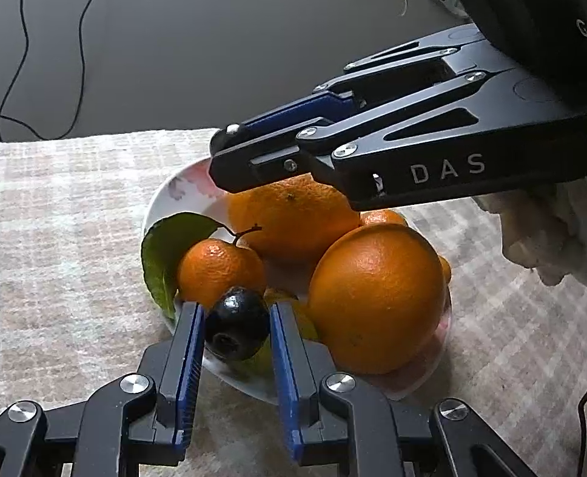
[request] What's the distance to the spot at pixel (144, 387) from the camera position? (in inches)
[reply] 3.0in
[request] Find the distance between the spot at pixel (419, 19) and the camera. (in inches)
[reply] 28.0in
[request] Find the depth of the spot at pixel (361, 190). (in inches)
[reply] 3.9in
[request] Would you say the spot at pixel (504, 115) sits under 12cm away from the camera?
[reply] yes
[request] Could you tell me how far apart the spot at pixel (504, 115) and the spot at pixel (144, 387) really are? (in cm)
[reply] 10.8cm
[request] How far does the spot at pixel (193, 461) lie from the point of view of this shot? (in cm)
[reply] 13.3cm
